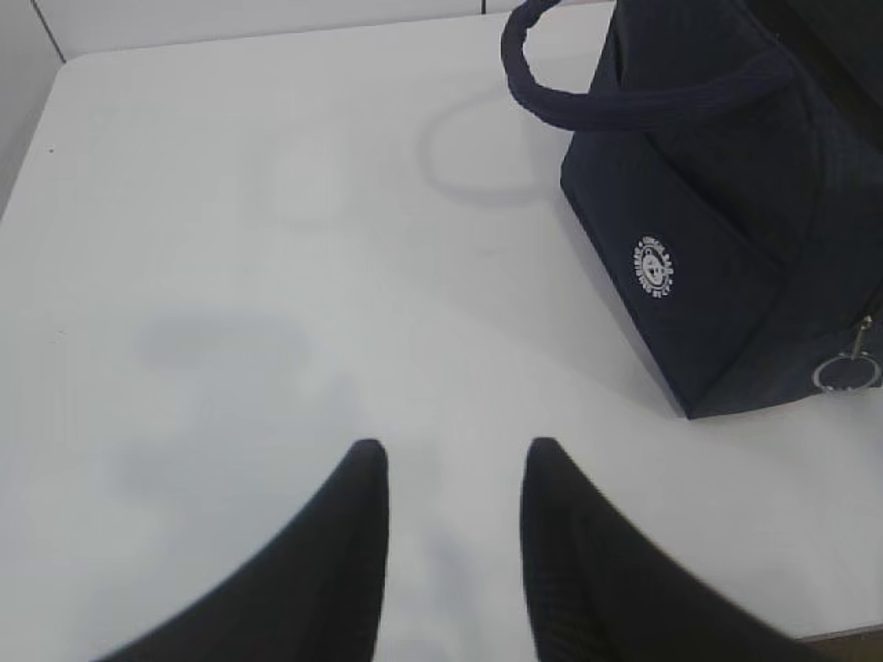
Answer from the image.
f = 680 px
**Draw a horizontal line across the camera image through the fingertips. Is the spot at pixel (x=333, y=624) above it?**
No.

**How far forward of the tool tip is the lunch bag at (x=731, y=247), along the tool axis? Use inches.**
Still 8.7 inches.

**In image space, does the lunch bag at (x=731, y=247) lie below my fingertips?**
No.

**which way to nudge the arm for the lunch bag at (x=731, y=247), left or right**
From what I can see, right.

